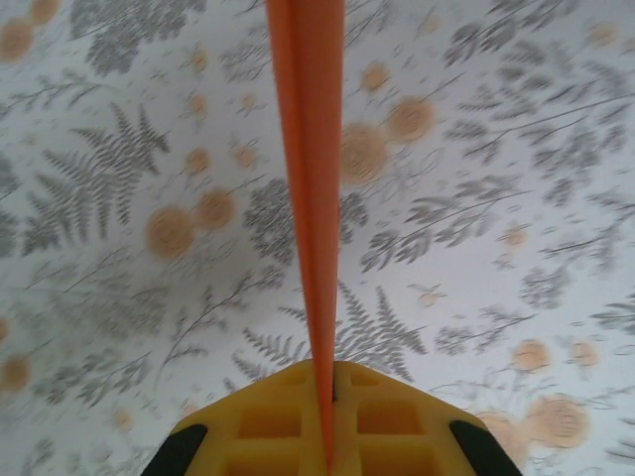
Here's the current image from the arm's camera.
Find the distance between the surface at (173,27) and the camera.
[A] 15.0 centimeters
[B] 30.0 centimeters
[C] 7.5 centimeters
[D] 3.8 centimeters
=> [B]
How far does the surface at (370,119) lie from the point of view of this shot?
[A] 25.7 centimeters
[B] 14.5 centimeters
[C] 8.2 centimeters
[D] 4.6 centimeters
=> [A]
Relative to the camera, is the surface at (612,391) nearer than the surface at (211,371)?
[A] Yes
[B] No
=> [A]
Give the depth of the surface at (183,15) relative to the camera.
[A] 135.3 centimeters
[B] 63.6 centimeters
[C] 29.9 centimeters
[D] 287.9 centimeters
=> [C]
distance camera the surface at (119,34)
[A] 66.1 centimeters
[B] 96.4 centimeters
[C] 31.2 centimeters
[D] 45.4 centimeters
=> [C]
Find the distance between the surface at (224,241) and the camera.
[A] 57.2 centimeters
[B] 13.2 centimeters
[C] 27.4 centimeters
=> [C]
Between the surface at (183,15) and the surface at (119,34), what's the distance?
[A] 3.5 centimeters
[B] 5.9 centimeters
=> [B]
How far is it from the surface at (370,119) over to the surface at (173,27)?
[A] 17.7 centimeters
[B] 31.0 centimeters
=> [A]
